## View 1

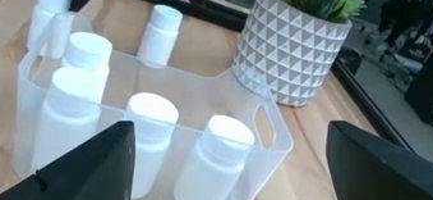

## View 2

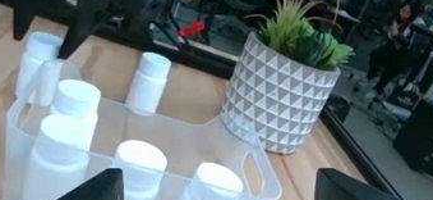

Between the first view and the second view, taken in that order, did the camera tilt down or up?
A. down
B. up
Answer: B
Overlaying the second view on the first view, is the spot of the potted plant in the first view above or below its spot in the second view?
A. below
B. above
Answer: B
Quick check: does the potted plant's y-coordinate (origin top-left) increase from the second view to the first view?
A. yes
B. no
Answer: B
